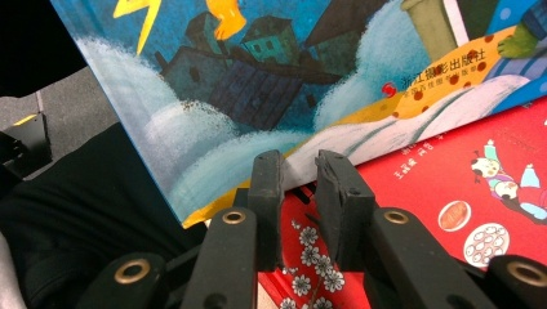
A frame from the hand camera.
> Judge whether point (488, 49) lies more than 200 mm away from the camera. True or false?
False.
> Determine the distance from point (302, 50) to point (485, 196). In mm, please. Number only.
108
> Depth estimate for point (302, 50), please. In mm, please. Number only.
103
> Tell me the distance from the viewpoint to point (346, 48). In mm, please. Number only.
106
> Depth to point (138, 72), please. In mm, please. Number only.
97
